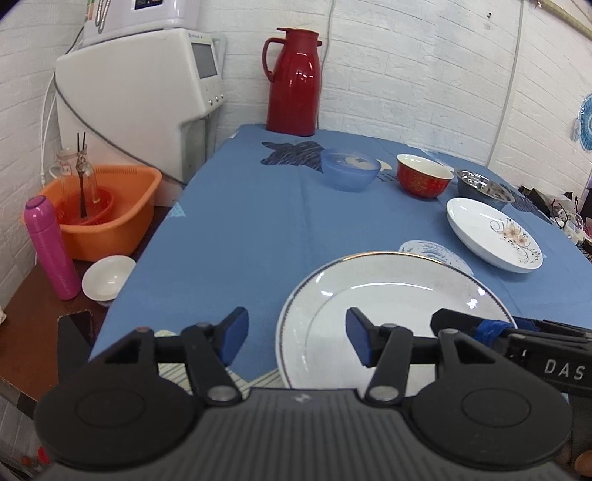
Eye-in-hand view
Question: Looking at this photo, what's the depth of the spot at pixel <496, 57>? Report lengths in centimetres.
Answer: The estimated depth of the spot at pixel <496, 57> from the camera is 61.2 centimetres.

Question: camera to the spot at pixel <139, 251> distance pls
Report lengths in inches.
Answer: In this image, the depth of the spot at pixel <139, 251> is roughly 19.6 inches.

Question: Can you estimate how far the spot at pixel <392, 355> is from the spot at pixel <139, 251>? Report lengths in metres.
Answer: The spot at pixel <139, 251> and the spot at pixel <392, 355> sit about 0.560 metres from each other.

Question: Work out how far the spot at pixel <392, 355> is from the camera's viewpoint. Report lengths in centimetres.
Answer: From the lens, the spot at pixel <392, 355> is about 7.9 centimetres away.

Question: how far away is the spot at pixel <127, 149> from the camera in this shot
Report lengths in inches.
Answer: The z-distance from the camera to the spot at pixel <127, 149> is 21.8 inches.

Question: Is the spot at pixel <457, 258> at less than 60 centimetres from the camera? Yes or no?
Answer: yes

